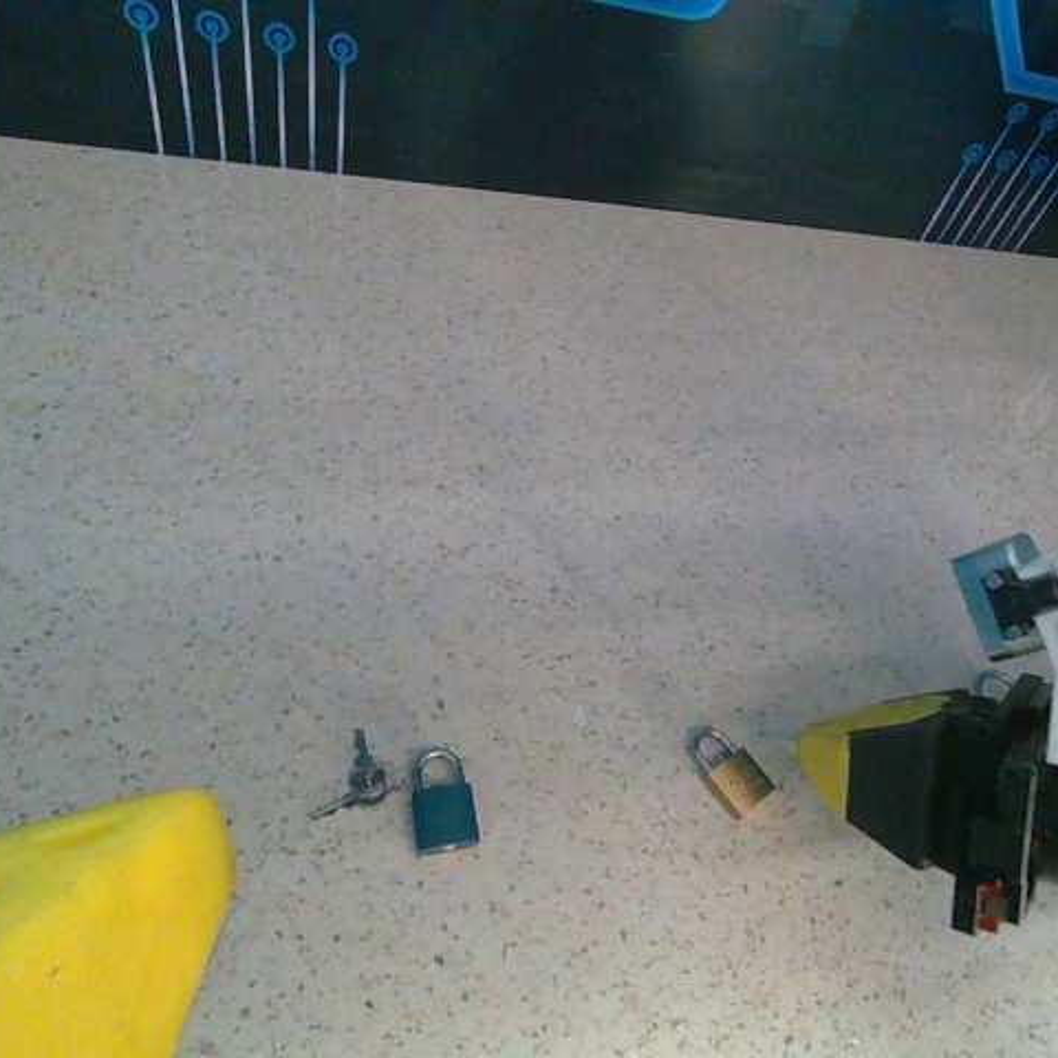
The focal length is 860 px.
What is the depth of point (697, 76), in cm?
60.6
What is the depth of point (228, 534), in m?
0.404
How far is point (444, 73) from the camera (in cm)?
56.1
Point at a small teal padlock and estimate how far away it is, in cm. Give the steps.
Pixel: (444, 805)
Opposite edges: (413, 804), (472, 796)
Apparent span = √((472 − 413)² + (804 − 796)²) = 60 px
Real span ≈ 2.4 cm
Distance from the camera = focal length × real span / apparent span = 860 × 2.4 / 60 = 34.4 cm
